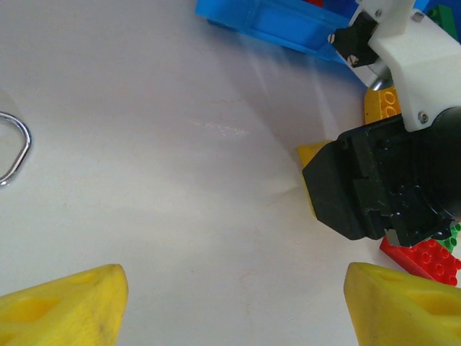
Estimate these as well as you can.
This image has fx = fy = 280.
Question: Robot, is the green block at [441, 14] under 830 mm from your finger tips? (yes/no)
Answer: yes

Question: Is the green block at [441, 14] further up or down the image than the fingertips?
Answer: up

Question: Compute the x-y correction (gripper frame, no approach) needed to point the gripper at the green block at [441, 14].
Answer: right: 227 mm / up: 95 mm

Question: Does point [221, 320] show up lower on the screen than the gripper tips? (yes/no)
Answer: yes

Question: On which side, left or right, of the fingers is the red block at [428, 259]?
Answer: right

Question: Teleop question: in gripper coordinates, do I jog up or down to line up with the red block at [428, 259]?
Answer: down

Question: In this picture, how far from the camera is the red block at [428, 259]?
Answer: around 231 mm

